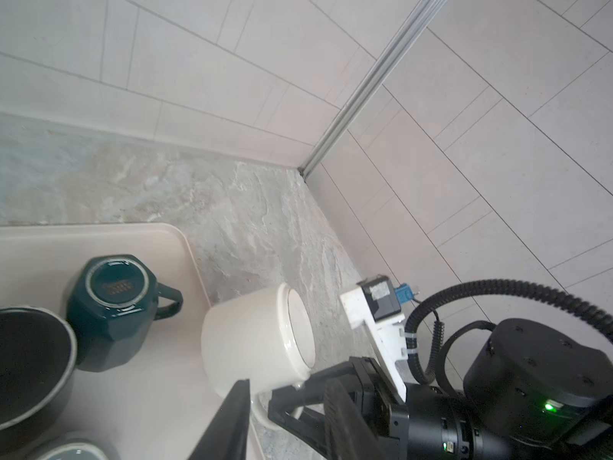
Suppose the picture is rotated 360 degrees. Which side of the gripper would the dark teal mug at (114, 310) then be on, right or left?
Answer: left
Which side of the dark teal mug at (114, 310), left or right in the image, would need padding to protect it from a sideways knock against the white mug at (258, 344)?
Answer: right
